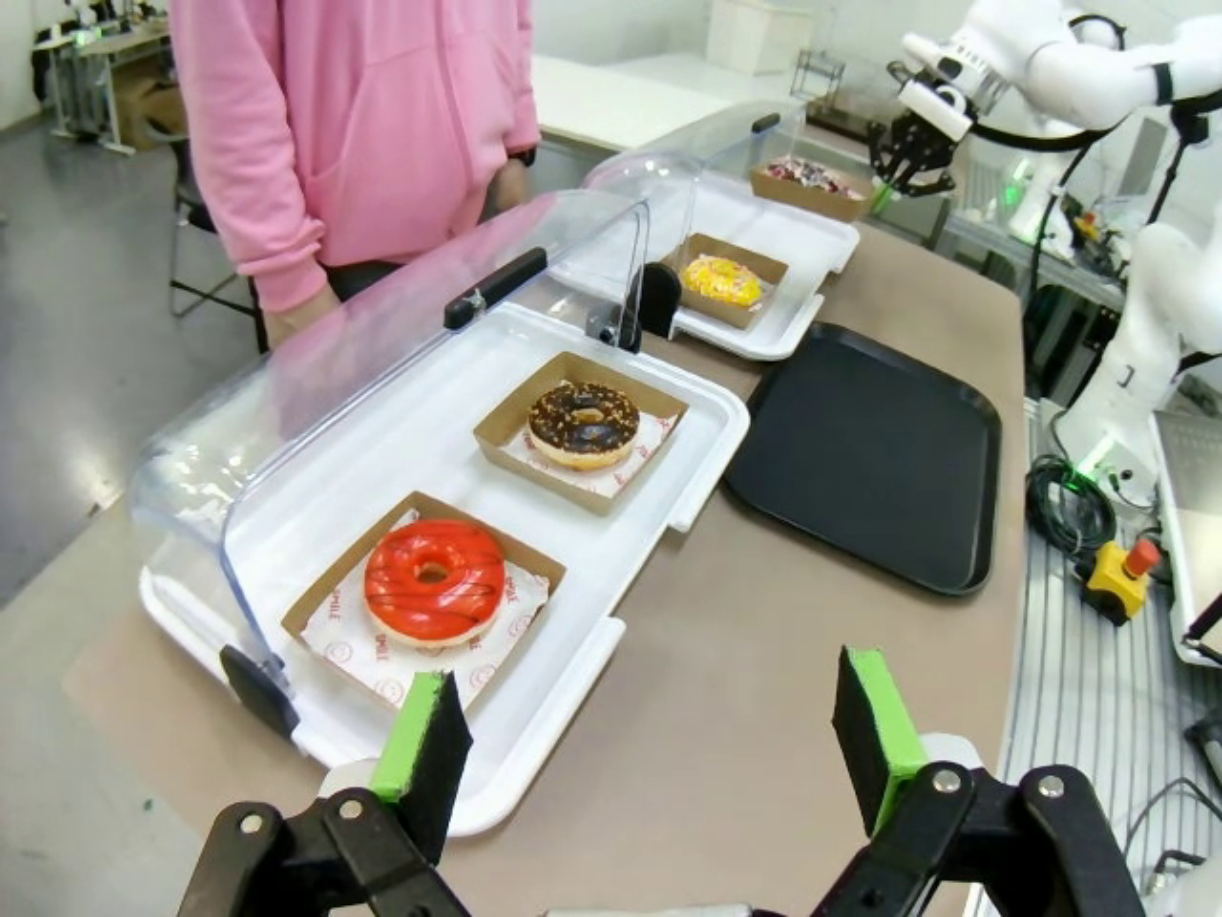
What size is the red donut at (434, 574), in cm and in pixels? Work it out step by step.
Physical size ≈ 8.9 cm
Edge pixels: (365, 583), (503, 583)
Size in pixels = 503 - 365 = 138 px
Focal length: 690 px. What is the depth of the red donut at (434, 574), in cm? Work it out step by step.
Distance from the camera = focal length × physical size / size in pixels = 690 × 8.9 / 138 = 44.5 cm
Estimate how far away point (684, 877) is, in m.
0.352
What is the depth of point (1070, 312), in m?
1.834
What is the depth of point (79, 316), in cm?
199.6
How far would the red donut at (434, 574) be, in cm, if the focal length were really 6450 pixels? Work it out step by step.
Distance from the camera = focal length × physical size / size in pixels = 6450 × 8.9 / 138 = 416.0 cm
